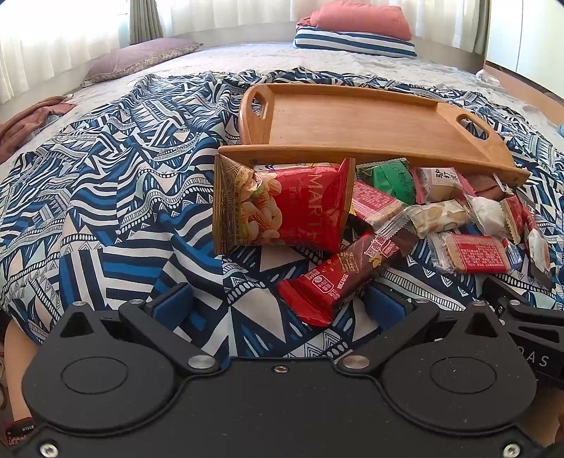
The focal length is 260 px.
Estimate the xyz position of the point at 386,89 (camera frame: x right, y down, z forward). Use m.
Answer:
(0.231, -0.290, 0.493)

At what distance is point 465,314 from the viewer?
2.85 inches

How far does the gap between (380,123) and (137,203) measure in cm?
30.4

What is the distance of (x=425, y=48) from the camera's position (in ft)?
3.980

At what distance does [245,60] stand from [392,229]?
888 mm

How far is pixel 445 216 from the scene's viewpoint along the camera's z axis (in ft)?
0.564

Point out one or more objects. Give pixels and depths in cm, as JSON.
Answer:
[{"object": "patterned blanket", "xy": [106, 211], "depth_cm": 19.4}]

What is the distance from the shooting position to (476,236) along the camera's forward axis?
16.2 cm

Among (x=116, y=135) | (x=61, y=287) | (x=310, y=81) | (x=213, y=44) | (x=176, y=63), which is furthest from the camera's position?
(x=213, y=44)

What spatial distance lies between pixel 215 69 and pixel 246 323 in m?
0.765

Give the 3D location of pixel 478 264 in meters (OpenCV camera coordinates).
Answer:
(0.139, 0.030, 0.146)

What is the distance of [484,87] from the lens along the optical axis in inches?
29.82

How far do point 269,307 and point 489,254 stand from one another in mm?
164

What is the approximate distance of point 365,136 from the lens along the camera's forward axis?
0.935 feet

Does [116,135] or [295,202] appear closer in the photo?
[295,202]

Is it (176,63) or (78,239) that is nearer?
(78,239)

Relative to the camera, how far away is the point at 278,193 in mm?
139

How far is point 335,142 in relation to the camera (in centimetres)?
27.1
